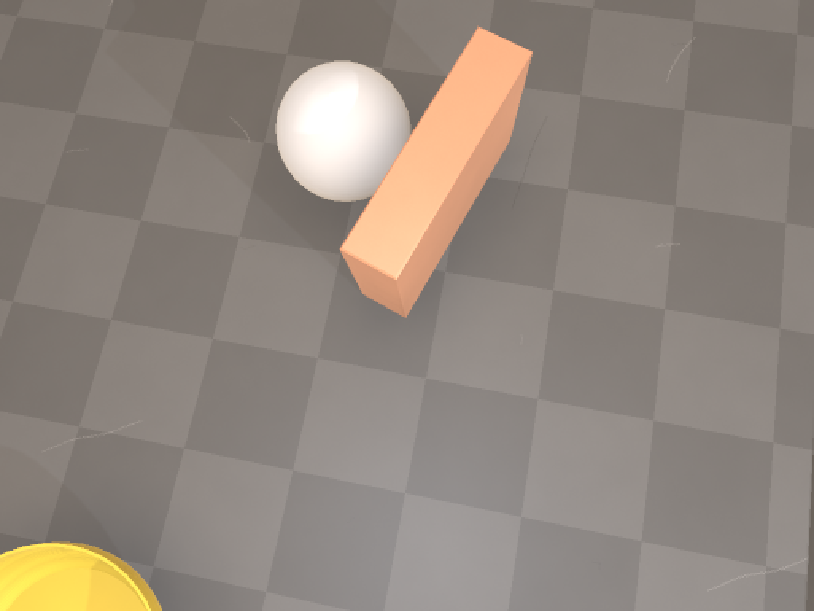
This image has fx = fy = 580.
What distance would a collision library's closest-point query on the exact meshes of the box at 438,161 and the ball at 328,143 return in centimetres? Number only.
1.0
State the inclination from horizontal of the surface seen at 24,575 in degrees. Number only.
42
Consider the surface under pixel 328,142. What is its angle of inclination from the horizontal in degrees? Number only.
36
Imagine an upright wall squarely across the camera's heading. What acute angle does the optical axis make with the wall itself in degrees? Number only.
13
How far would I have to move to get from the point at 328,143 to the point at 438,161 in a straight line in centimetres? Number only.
5.5
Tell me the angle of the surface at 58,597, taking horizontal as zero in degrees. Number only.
0
